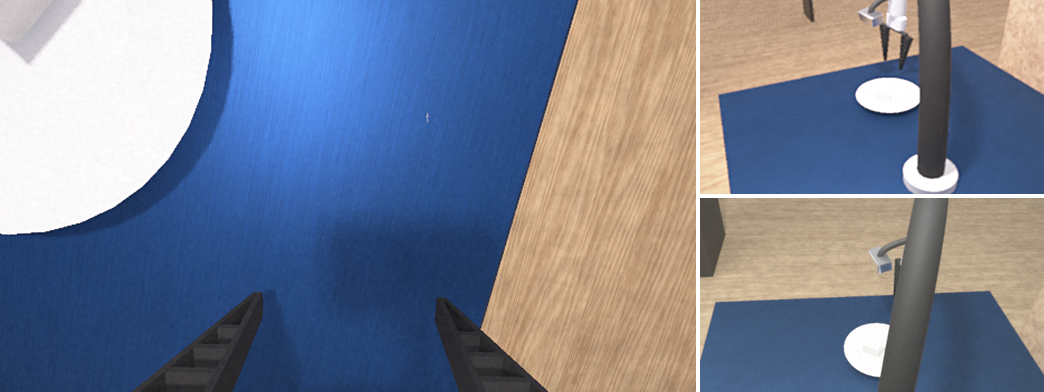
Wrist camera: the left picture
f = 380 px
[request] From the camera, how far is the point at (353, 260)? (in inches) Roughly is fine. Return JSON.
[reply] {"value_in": 6}
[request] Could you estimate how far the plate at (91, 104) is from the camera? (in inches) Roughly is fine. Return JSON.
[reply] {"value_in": 5}
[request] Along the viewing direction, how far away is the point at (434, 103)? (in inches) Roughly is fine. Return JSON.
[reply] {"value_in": 6}
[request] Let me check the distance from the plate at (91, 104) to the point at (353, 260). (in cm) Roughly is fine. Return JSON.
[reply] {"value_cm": 11}
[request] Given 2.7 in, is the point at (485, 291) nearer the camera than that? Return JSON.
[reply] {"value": false}
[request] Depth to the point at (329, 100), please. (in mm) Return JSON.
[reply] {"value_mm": 141}
